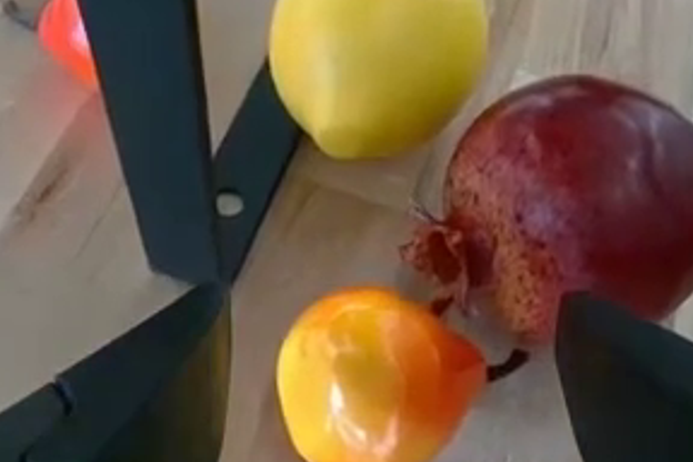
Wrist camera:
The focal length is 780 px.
Camera-to-pomegranate range?
Answer:
12.6 cm
Which one is closer up, the yellow lemon at 378,30 or the small orange fruit at 378,374?
Answer:
the small orange fruit
How far apart are the yellow lemon at 378,30 and the pomegranate at 581,208 in real space, point to point?
Answer:
5.0 cm
To grasp the small orange fruit at 378,374, what opening width is needed?
Answer:
3.2 cm
